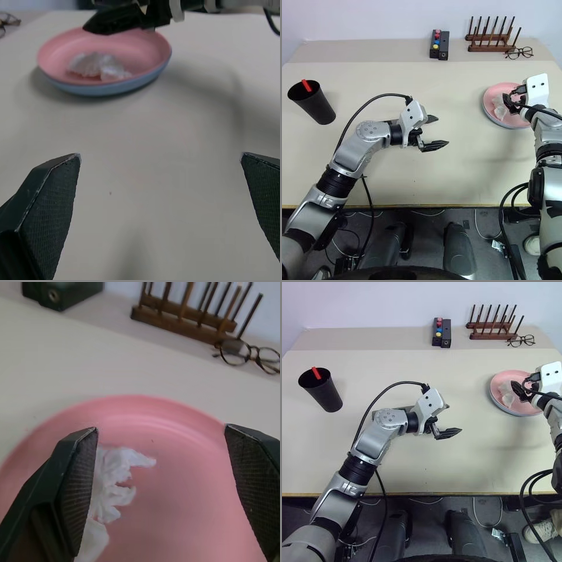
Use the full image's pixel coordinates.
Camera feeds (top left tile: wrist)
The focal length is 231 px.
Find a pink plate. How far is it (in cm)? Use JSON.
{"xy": [127, 56], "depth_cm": 36.8}
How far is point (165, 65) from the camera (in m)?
0.32
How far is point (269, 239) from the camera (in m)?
0.08
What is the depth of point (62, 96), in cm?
30.7
